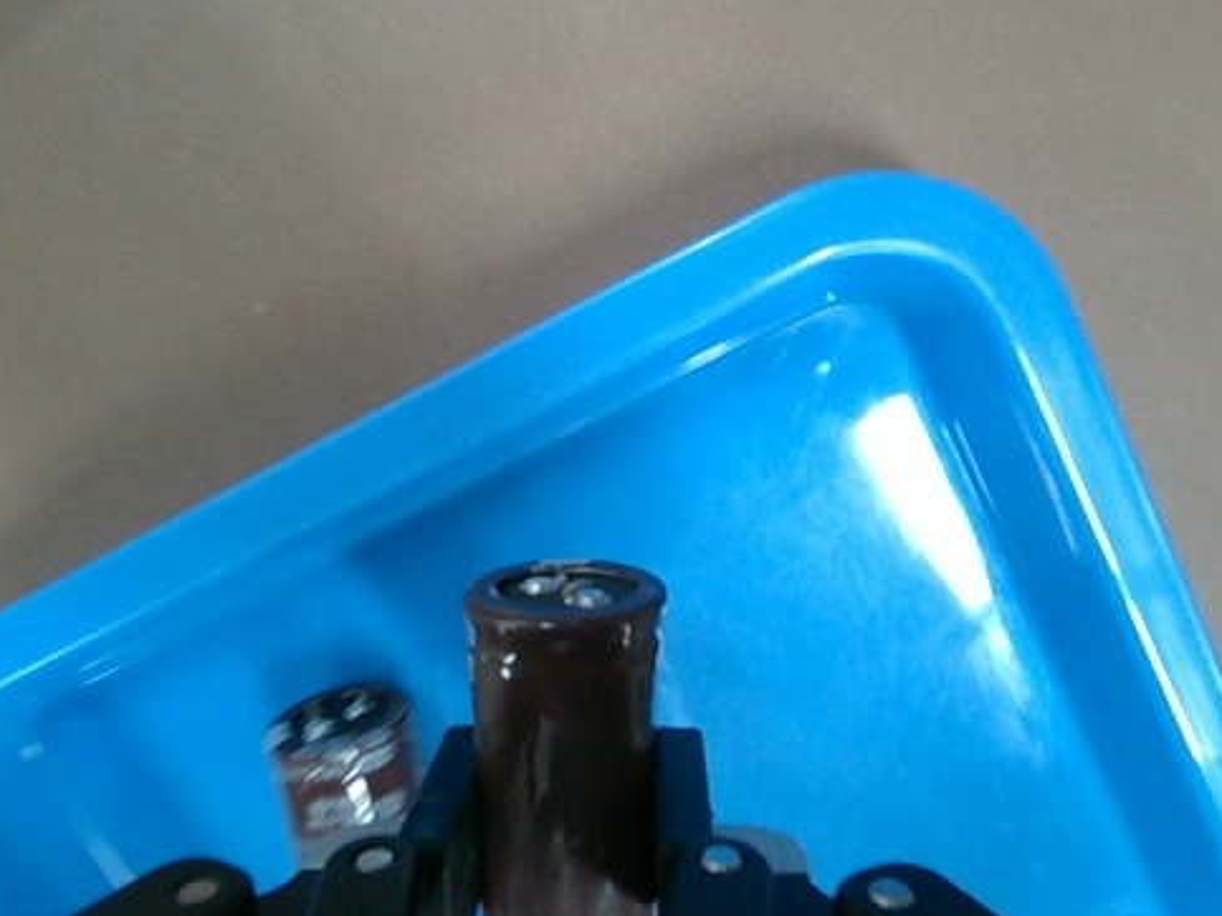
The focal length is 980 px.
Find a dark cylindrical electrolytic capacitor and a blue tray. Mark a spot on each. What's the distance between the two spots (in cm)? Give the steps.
Dark cylindrical electrolytic capacitor: pixel (565, 628), depth: about 13.2 cm
Blue tray: pixel (836, 418), depth: about 20.2 cm
Difference across the image: about 5.9 cm
Depth difference = 20.2 - 13.2 = 7.0 cm
Total distance = sqrt(difference across the image^2 + depth difference^2) = sqrt(5.9^2 + 7.0^2) = 9.2 cm
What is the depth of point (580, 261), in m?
0.199
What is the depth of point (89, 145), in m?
0.195
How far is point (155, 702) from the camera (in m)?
0.220
